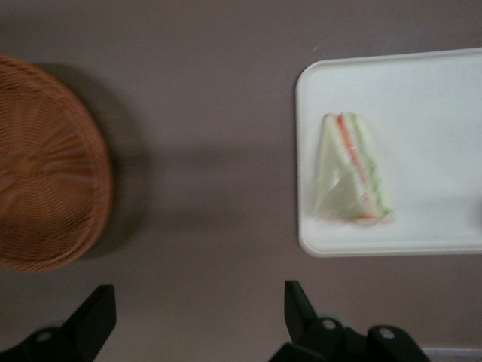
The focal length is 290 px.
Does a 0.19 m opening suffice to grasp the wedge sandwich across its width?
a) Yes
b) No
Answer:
a)
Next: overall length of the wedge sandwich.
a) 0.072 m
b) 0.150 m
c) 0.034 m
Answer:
b)
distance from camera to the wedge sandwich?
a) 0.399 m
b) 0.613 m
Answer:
a)
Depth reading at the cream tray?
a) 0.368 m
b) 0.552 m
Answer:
a)
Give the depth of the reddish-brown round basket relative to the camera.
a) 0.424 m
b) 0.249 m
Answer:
a)
